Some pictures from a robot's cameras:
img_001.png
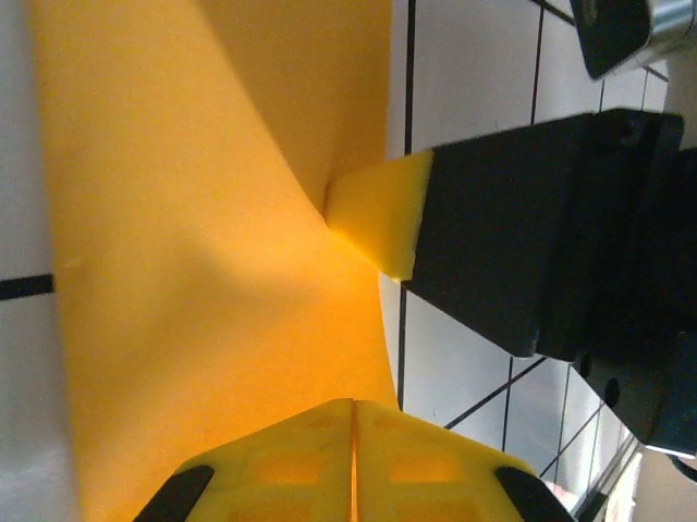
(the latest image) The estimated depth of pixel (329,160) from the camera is 0.130 m.
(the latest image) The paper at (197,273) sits 0.107 m from the camera.
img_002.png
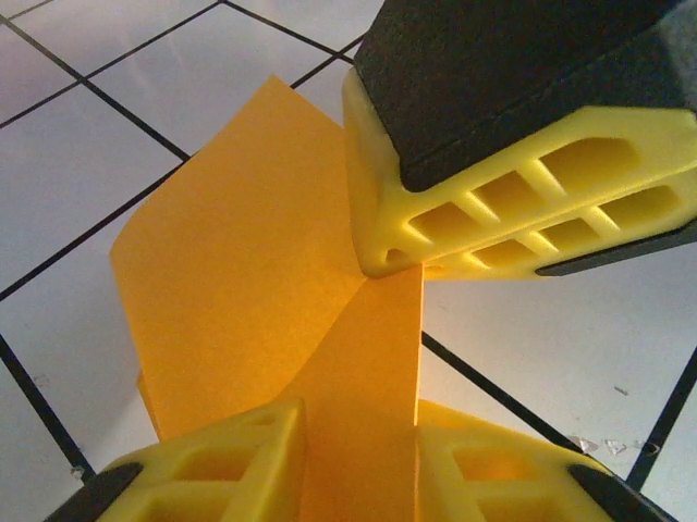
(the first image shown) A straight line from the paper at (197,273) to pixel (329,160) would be 0.052 m long.
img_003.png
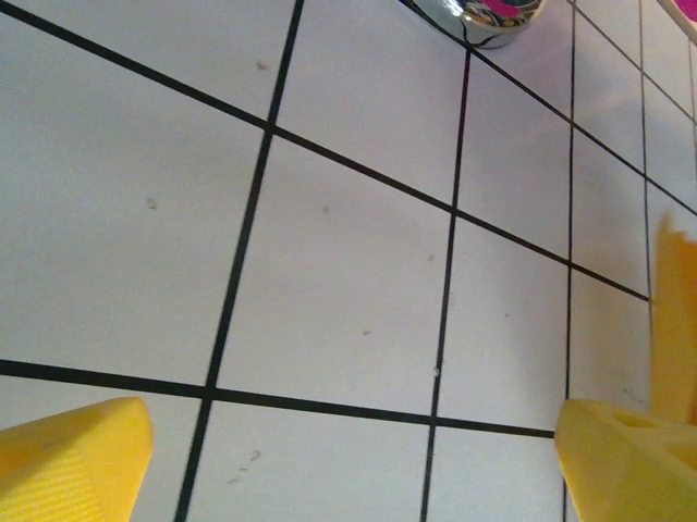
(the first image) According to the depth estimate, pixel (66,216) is 0.086 m from the camera.
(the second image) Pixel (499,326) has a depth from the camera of 0.143 m.
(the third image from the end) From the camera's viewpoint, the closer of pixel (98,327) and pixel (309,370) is pixel (98,327).
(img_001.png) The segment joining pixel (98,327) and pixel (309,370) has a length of 0.065 m.
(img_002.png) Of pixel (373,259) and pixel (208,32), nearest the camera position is pixel (373,259).
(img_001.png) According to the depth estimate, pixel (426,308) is 0.179 m from the camera.
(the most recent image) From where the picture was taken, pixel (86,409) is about 0.085 m away.
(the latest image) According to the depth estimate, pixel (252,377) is 0.149 m from the camera.
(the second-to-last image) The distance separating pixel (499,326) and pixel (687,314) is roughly 0.062 m.
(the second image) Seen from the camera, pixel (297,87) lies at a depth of 0.217 m.
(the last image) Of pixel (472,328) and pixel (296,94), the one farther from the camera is pixel (472,328).
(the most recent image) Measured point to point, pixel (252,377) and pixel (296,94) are 0.113 m apart.
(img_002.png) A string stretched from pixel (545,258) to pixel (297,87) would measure 0.172 m.
